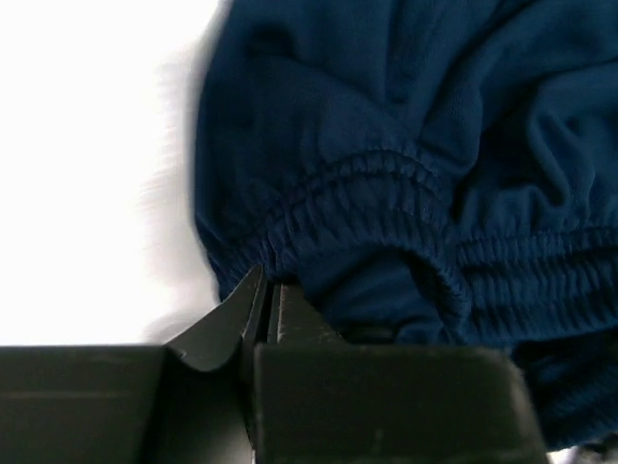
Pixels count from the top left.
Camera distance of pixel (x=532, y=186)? 20.3 centimetres
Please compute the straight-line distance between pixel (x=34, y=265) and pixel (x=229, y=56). 13.2 centimetres
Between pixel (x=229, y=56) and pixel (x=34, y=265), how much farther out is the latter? 3.3 centimetres
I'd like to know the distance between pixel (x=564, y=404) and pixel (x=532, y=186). 12.8 centimetres
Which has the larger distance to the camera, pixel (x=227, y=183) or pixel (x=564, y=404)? pixel (x=564, y=404)
